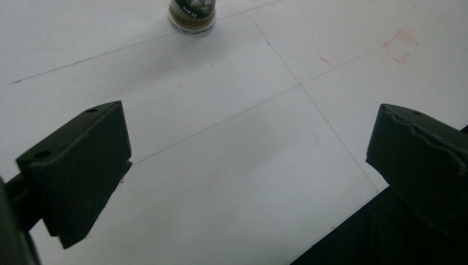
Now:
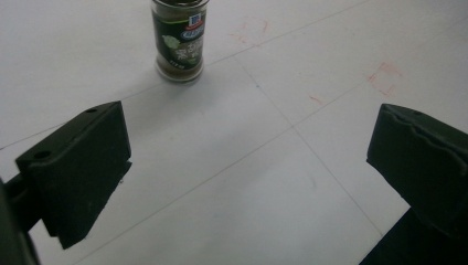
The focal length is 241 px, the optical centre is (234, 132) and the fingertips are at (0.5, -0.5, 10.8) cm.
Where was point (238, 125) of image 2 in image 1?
[247, 78]
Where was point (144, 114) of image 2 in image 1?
[155, 60]
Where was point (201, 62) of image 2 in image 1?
[213, 13]
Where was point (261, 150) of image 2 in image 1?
[267, 104]
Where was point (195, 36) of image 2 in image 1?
out of view
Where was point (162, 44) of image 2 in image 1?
out of view
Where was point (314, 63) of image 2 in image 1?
[328, 25]
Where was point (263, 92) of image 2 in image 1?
[273, 49]
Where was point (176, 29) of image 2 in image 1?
out of view
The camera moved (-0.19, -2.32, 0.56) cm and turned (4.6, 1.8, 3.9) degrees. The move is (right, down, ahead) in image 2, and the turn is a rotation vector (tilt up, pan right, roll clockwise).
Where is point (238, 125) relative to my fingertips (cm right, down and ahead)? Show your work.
Same point in image 1: (247, 78)
Lens distortion: small
Without the rotation = (247, 78) rotated by (-4.6, -1.8, -3.9) degrees = (236, 98)
Disparity in y = 98 - 125 = -27 px
Pixels from centre = 98 - 132 = -34 px
Depth = (focal length * move down - pixels from centre * move ahead) / disparity = (241 * (-2.32) - (-34) * 0.56) / (-27) = (-559.12 - (-19.04)) / (-27) = -540.08 / (-27) = 20.0 cm
Right of the camera = (x - centre x) * depth / focal length = (238 - 234) * 20.0 / 241 = 0.3 cm
Down from the camera = (y - centre y) * depth / focal length = (125 - 132) * 20.0 / 241 = -0.6 cm
From the fingertips = (right, down, depth) - fingertips = (0.3, -0.6, 20.0) - (0.5, -0.5, 10.8) = (-0.2, -0.1, 9.2) cm
Would the fingertips close on that exact spot? no
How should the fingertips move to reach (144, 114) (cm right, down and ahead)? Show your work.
Same point in image 1: (155, 60)
Lens distortion: small
Without the rotation = (155, 60) rotated by (-4.6, -1.8, -3.9) degrees = (144, 86)
Disparity in y = 86 - 114 = -28 px
Pixels from centre = 86 - 132 = -46 px
Depth = (focal length * move down - pixels from centre * move ahead) / disparity = (241 * (-2.32) - (-46) * 0.56) / (-28) = (-559.12 - (-25.76)) / (-28) = -533.36 / (-28) = 19.0 cm
Right of the camera = (x - centre x) * depth / focal length = (144 - 234) * 19.0 / 241 = -7.1 cm
Down from the camera = (y - centre y) * depth / focal length = (114 - 132) * 19.0 / 241 = -1.4 cm
From the fingertips = (right, down, depth) - fingertips = (-7.1, -1.4, 19.0) - (0.5, -0.5, 10.8) = (-7.6, -0.9, 8.2) cm
Would the fingertips close on that exact spot? no
